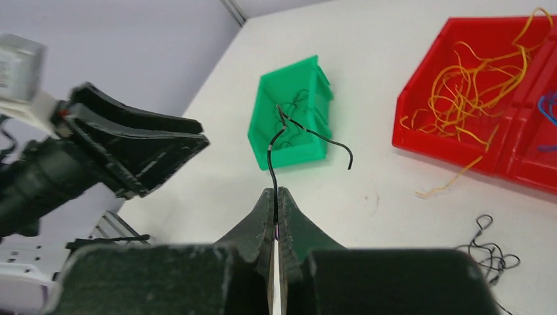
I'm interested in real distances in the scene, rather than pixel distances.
Between the spot at [54, 128] and the spot at [443, 193], the distance is 0.409 m.
From the lens, the spot at [54, 128] is about 0.231 m away.
The segment joining the spot at [104, 39] and the spot at [206, 193] has a length of 0.477 m.
